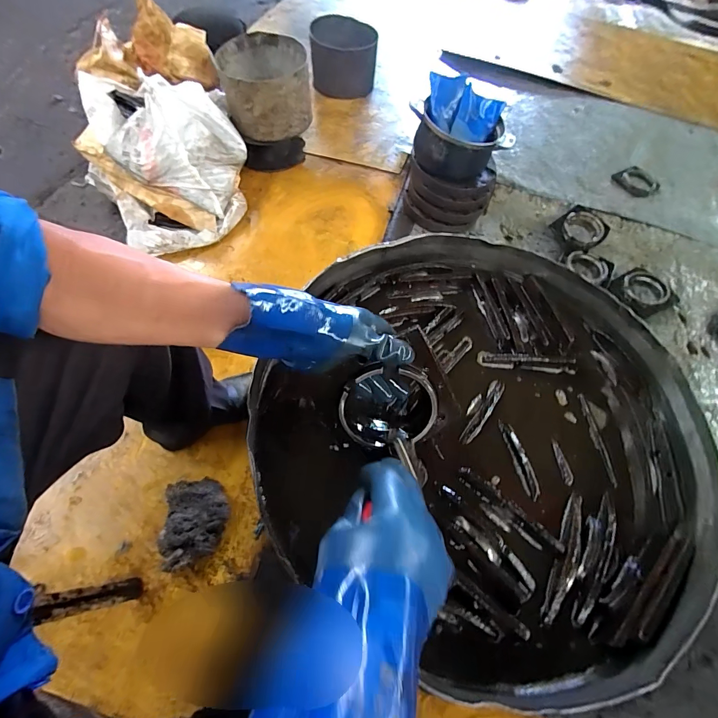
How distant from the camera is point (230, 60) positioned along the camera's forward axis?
1168 mm

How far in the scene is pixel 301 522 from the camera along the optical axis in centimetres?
64.0

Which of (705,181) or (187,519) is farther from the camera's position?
(705,181)

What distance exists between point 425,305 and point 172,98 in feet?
3.417

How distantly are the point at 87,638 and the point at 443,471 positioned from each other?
723 mm

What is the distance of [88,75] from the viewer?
0.943 m

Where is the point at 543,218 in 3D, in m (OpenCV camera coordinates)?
(0.615, -0.469, 1.212)

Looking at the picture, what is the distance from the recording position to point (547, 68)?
1.819 m

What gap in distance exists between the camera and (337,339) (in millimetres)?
373

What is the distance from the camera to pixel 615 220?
3.816ft

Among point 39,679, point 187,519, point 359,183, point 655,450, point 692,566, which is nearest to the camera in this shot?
point 39,679

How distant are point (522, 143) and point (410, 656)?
1754mm

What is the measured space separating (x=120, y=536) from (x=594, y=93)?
2481mm

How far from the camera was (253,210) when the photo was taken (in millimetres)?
1244

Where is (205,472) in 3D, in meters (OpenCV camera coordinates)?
(-0.341, 0.254, 0.808)

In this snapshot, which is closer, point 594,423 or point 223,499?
point 594,423

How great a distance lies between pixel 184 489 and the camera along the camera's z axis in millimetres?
771

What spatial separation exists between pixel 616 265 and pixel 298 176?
43.93 inches

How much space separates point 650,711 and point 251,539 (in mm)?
760

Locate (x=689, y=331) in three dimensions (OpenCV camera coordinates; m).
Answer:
(0.921, -0.078, 1.010)

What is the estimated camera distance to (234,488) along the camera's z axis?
2.602ft

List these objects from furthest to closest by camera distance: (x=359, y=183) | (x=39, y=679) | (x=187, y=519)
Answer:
(x=359, y=183)
(x=187, y=519)
(x=39, y=679)

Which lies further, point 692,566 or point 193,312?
point 692,566
